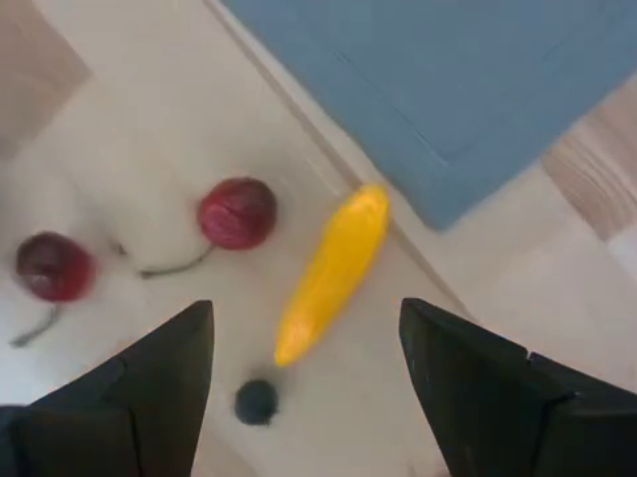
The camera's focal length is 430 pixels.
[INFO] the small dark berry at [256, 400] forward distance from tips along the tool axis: 1.9 cm
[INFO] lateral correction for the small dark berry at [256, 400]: left
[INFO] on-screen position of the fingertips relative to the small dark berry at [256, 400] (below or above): above
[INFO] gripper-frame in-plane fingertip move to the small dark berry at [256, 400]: left: 1.4 cm and down: 4.4 cm
